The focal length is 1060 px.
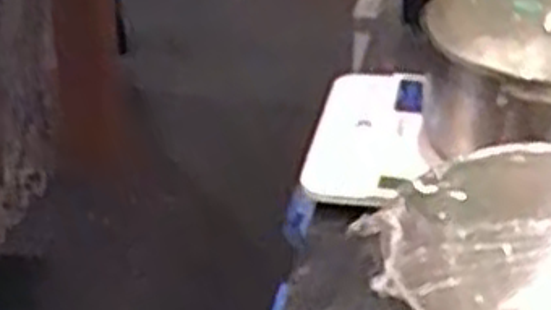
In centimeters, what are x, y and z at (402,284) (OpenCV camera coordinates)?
(9.2, 9.3, 76.4)

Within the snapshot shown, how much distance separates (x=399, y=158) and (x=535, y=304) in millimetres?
353

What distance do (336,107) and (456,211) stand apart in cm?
37.1

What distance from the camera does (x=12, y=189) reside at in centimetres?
278.3

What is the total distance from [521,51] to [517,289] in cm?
31.2

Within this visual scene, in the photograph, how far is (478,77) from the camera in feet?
3.361

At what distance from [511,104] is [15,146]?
199.1 cm

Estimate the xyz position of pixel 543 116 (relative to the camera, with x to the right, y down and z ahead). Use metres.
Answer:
(0.263, -0.038, 1.022)

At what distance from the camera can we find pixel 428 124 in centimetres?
115.1

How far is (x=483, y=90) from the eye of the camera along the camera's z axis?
3.338 feet

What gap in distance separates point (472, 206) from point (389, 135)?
13.27 inches

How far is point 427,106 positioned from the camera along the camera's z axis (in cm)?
114.5

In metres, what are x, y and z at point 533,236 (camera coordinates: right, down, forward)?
(0.211, 0.067, 0.853)

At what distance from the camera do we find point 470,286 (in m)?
0.863

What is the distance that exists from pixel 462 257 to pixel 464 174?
0.408 ft

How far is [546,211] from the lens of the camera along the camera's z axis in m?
0.872

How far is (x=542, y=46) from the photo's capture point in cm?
109.2

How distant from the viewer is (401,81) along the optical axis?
1.214m
